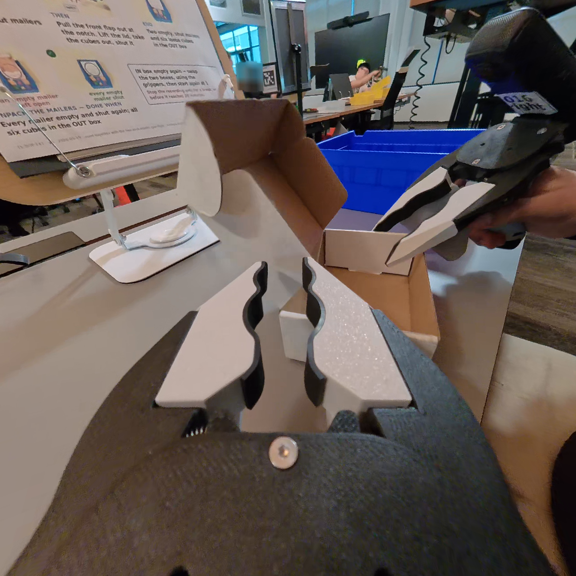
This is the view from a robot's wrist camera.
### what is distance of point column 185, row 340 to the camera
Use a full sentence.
Point column 185, row 340 has a depth from the camera of 3.2 inches.

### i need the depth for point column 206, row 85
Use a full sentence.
The camera sees point column 206, row 85 at a depth of 12.9 inches.

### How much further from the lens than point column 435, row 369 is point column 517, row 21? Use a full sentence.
Depth-wise, point column 517, row 21 exceeds point column 435, row 369 by 3.1 inches.

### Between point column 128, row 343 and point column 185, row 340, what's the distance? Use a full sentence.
Going straight from point column 128, row 343 to point column 185, row 340 covers 8.2 inches.

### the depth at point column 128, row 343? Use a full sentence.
In camera coordinates, point column 128, row 343 has a depth of 9.6 inches.

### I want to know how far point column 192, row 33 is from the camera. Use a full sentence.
From the lens, point column 192, row 33 is about 12.5 inches away.

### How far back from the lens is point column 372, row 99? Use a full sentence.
The camera is separated from point column 372, row 99 by 137.2 inches.

